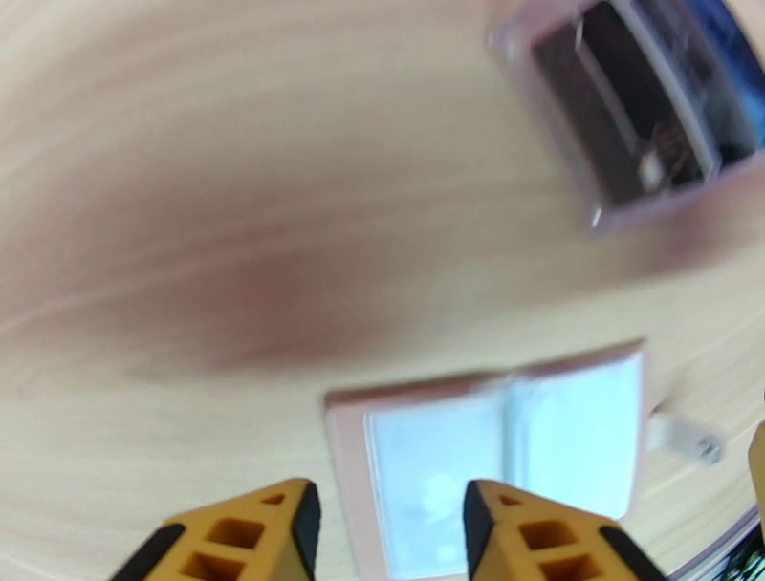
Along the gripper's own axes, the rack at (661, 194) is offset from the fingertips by 112 millimetres right, 62 millimetres up and 78 millimetres forward.
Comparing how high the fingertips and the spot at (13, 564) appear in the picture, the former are higher.
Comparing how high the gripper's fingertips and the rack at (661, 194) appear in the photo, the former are lower.
